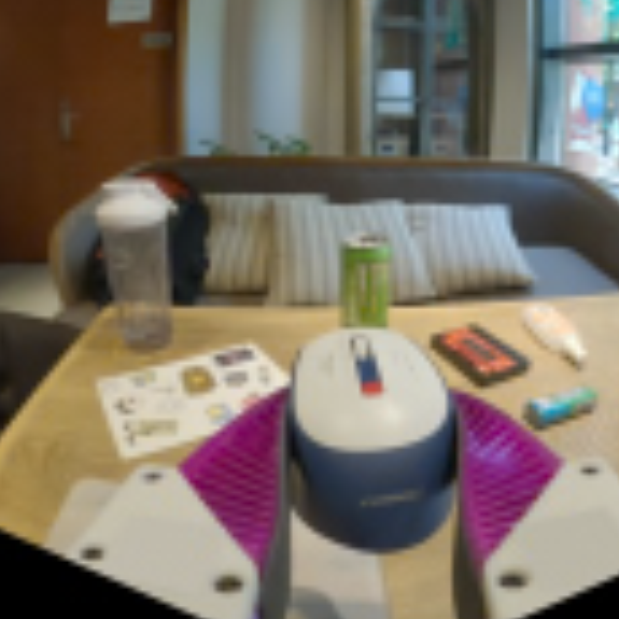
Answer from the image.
Query: Seen from the camera, which is farther off, the surface at [589, 223] or the surface at [40, 40]?
Result: The surface at [40, 40]
Query: Quick one: the surface at [255, 185] or the surface at [530, 271], which is farther out from the camera?
Result: The surface at [255, 185]
Query: I want to know how far the surface at [433, 282] is from the camera. Give it in meters.
Result: 1.30 m
